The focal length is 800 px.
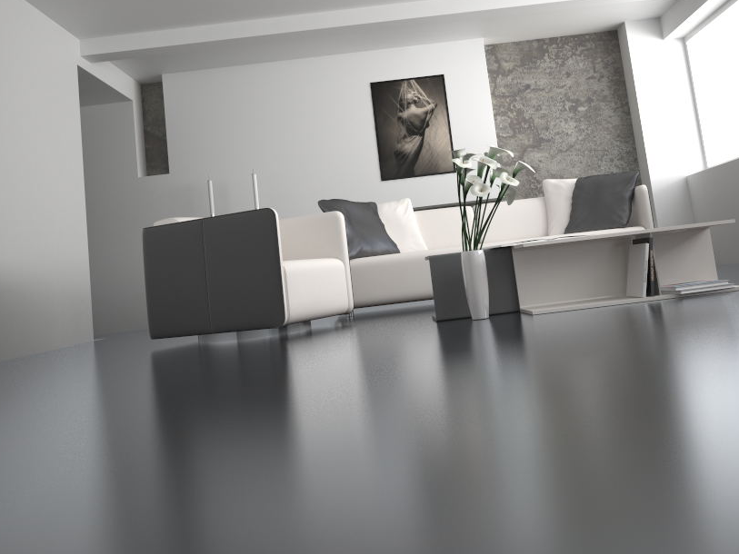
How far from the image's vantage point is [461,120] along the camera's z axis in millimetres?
7803

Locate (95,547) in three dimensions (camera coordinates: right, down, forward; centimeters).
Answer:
(-28, 28, 89)

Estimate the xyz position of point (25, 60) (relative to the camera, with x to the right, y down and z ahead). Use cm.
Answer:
(-244, -153, 559)

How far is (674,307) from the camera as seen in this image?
3.06 metres

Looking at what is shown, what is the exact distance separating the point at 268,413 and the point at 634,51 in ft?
23.5

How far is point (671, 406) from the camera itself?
4.06ft

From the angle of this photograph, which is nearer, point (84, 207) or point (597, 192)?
point (597, 192)

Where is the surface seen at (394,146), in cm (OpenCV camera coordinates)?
(24, -129, 783)

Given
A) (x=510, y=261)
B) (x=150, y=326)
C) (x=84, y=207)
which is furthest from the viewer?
(x=84, y=207)

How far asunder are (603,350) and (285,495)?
48.3 inches

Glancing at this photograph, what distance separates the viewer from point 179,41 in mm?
6576

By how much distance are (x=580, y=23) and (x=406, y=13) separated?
7.01 ft

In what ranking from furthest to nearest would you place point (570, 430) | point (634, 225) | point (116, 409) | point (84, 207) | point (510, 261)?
point (84, 207), point (634, 225), point (510, 261), point (116, 409), point (570, 430)

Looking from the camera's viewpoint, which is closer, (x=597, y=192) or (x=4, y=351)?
(x=4, y=351)

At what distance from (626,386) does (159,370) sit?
1.99m

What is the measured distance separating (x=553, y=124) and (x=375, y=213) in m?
3.07

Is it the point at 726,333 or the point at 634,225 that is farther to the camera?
the point at 634,225

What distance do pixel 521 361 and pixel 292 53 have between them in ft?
20.5

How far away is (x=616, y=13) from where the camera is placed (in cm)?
742

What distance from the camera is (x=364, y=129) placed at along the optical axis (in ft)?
25.7

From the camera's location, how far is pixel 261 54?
7568 millimetres

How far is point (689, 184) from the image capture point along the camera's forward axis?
25.2 feet

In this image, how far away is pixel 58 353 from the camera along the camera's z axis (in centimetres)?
515
